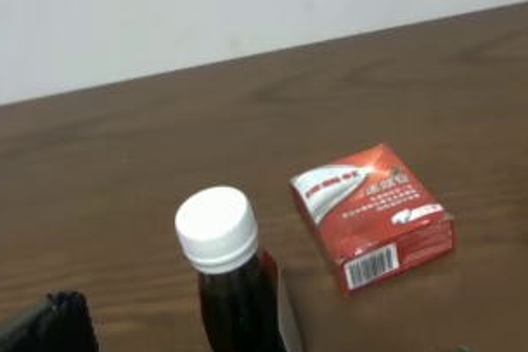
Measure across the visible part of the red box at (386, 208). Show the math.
Actual span ≈ 6.9 cm
Edge pixels: (317, 237), (428, 192)
Apparent span = sqrt((428 - 317)^2 + (237 - 192)^2) = 120 px
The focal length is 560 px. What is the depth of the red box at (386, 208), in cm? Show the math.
Distance from the camera = focal length * actual span / apparent span = 560 * 6.9 / 120 = 32.2 cm
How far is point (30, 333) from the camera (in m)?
0.078
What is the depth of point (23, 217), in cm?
42.5
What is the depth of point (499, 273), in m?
0.313
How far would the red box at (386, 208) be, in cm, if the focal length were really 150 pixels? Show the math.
Distance from the camera = focal length * actual span / apparent span = 150 * 6.9 / 120 = 8.6 cm
